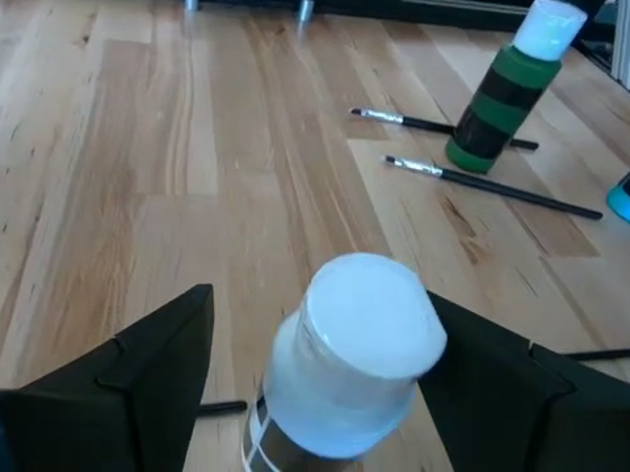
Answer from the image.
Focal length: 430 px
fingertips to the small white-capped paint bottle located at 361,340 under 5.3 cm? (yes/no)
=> yes
